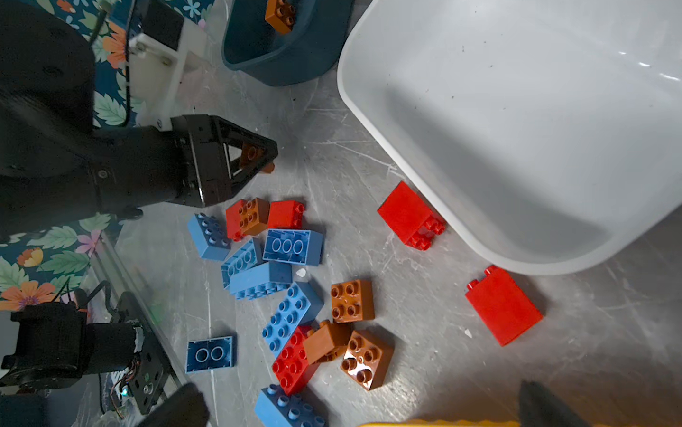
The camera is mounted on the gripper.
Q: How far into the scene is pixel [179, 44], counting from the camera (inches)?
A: roughly 10.0 inches
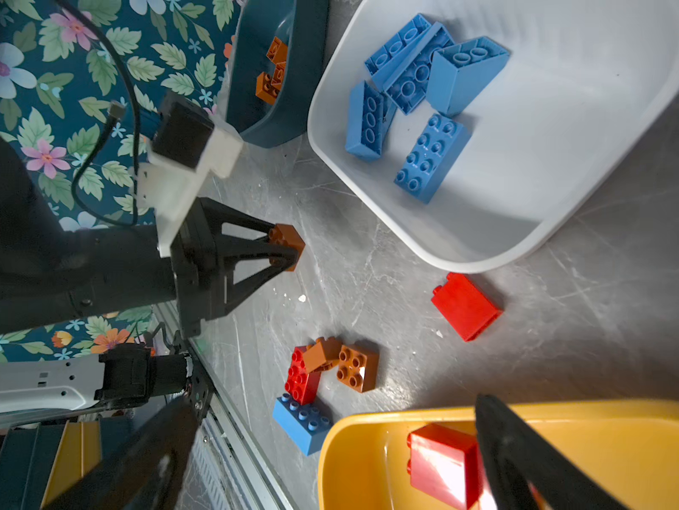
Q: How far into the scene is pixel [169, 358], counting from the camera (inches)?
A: roughly 20.1 inches
